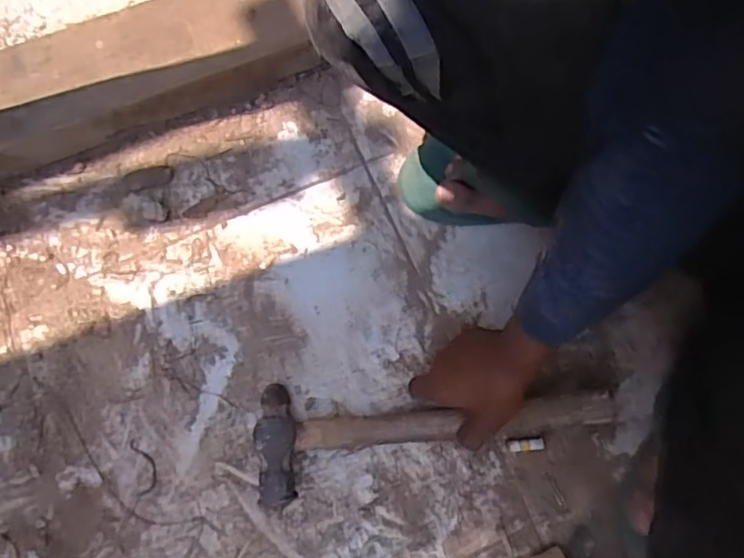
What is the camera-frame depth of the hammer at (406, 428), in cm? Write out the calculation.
Edges: (255, 421), (614, 419)
Real span across the view ≈ 33.8 cm
Span in the image = sqrt((614 - 255)^2 + (421 - 419)^2) = 359 px
Focal length ≈ 630 px
Depth = focal length * real span / span in the image = 630 * 33.8 / 359 = 59.3 cm
